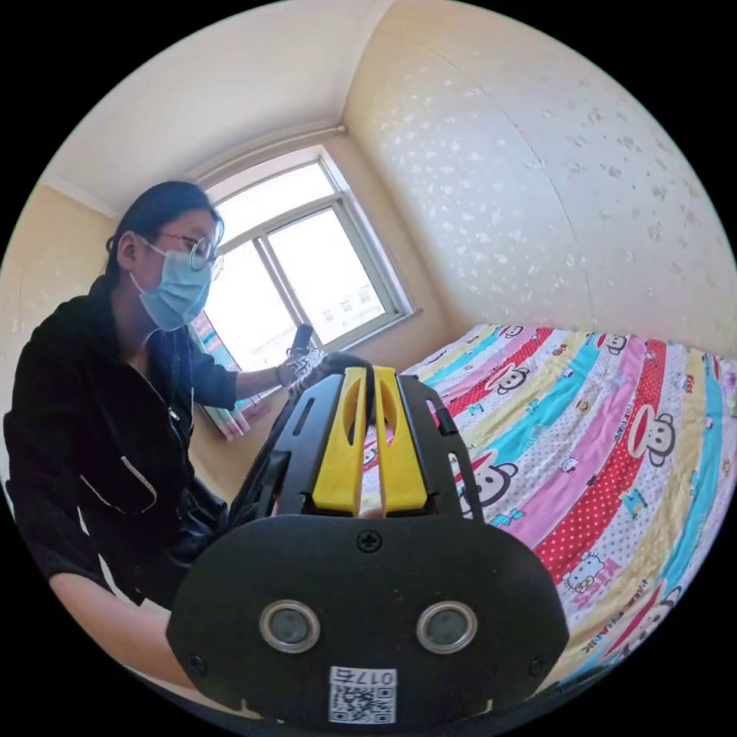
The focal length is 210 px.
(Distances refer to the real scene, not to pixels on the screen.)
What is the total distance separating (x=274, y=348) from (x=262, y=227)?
1150 mm

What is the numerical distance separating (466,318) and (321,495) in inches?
70.97

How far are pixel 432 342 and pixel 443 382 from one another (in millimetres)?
867

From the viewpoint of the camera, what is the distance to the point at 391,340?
1.767 m

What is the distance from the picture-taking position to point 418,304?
5.807 ft

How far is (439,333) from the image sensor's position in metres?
1.837

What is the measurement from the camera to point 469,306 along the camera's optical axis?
1.485 meters

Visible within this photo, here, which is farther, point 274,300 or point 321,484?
point 274,300

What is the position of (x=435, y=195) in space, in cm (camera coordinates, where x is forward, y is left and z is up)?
(109.3, -45.9, 121.6)

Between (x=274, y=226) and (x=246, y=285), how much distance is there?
2.007ft

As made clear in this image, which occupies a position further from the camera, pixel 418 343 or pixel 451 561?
pixel 418 343

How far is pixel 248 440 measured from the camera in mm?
1593

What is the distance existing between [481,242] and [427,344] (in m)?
0.965

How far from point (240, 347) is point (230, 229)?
1189 millimetres

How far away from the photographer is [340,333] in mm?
1893

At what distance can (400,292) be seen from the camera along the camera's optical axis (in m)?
1.785

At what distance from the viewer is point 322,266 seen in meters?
1.768

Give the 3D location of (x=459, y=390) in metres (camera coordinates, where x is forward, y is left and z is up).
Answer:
(0.921, -0.419, -0.066)

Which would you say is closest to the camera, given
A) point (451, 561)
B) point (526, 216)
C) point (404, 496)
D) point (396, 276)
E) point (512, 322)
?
point (451, 561)

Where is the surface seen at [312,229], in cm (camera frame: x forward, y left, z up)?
(168.9, 52.0, 136.1)

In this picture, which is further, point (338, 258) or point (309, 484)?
point (338, 258)

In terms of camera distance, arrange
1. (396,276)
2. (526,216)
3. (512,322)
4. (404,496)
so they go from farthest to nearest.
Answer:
(396,276)
(512,322)
(526,216)
(404,496)

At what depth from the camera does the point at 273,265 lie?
1647 mm
